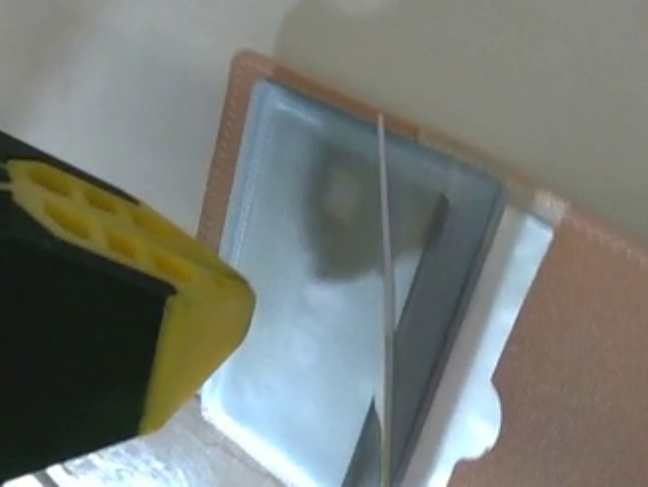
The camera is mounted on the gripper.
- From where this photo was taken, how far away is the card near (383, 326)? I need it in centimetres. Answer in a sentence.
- I'd say 17.8 centimeters.
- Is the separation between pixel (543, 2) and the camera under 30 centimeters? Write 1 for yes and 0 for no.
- 1
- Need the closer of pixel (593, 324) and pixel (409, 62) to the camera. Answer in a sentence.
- Pixel (593, 324) sits closer.
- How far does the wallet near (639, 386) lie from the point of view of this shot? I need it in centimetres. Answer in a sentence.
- I'd say 15.1 centimeters.
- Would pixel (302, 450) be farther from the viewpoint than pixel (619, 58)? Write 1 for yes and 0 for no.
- 1
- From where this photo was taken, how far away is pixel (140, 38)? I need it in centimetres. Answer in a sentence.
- I'd estimate 24.3 centimeters.
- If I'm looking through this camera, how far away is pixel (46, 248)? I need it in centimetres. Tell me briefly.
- Maybe 14.6 centimeters.
